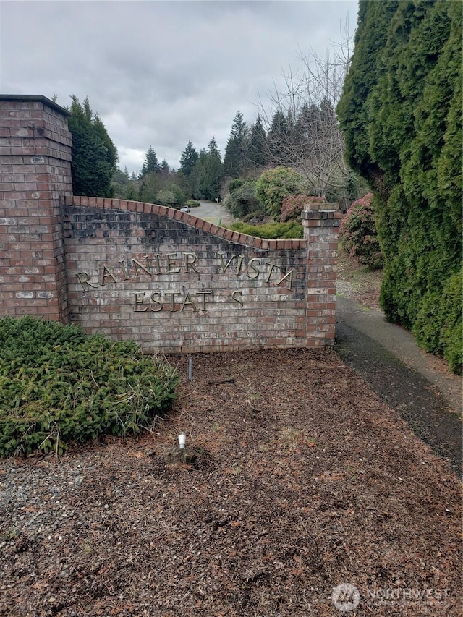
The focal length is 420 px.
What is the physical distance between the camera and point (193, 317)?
569 centimetres

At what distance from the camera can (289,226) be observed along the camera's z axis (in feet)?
31.9

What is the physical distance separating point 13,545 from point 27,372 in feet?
5.54

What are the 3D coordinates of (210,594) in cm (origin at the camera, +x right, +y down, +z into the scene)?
(-11, 142, 208)

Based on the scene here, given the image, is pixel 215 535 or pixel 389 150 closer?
pixel 215 535

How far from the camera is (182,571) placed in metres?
2.21

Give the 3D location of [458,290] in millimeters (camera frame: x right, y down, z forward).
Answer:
(2657, -212, 4910)

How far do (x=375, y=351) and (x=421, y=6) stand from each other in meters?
4.39

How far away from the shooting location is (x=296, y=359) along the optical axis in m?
5.51

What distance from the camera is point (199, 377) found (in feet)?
16.2

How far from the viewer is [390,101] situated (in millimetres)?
5789

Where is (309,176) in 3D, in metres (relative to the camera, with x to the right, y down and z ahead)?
(2.70, -4.59, 14.55)

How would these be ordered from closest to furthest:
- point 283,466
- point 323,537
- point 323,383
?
point 323,537
point 283,466
point 323,383

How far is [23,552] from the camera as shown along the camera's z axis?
2344 millimetres

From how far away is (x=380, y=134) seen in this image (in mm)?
6000

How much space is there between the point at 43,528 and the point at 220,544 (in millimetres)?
1081

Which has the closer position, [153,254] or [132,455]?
[132,455]

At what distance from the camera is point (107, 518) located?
2594mm

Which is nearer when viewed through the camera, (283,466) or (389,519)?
(389,519)

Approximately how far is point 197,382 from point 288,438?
1.53 m

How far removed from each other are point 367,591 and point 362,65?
6924 mm

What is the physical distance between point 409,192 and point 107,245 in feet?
13.2

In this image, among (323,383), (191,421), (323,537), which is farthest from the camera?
(323,383)
